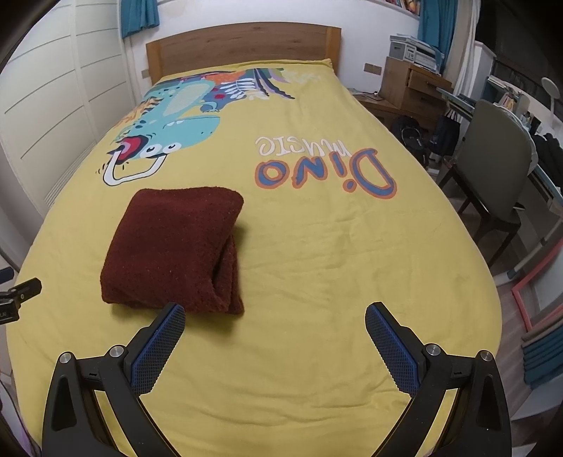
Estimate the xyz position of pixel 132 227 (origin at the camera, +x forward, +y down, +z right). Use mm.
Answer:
(325, -22, -260)

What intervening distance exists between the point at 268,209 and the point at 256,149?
0.254 metres

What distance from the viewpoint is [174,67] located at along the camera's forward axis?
123.5cm

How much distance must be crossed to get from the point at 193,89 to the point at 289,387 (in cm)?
152.8

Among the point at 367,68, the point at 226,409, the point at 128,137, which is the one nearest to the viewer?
the point at 226,409

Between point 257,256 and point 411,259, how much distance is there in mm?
298

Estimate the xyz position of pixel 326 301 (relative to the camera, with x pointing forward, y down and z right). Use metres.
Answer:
(0.323, 0.095, 0.075)

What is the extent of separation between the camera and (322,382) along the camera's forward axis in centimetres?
24.9

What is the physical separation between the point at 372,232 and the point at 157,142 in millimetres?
756

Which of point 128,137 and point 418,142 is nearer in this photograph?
point 128,137

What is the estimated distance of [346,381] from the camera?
248mm

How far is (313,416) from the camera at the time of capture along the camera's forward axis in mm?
219

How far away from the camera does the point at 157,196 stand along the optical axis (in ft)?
1.236

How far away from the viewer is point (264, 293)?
0.332 meters

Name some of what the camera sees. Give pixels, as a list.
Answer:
- grey chair (493,169)

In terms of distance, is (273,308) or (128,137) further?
(128,137)

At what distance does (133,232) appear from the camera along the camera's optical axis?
31.9 cm

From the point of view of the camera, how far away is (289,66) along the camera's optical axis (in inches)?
48.07
